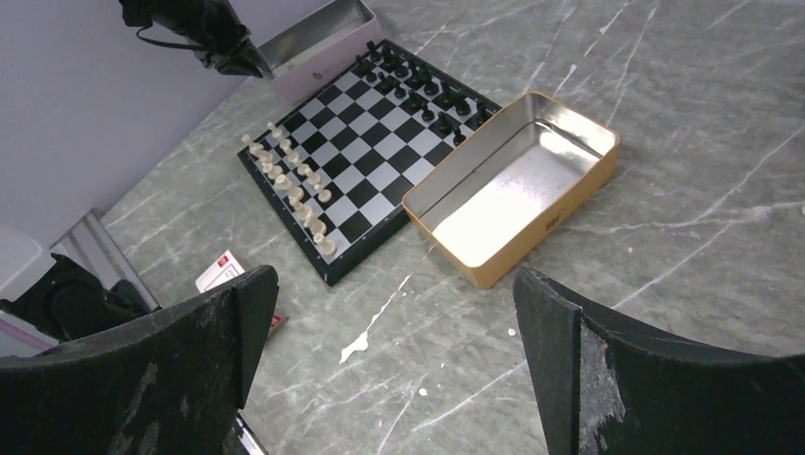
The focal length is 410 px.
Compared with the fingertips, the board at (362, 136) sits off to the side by 57mm to the left.
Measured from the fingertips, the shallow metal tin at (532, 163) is 335mm away.
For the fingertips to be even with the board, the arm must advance 345mm.
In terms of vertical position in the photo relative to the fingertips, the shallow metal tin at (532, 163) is further up.
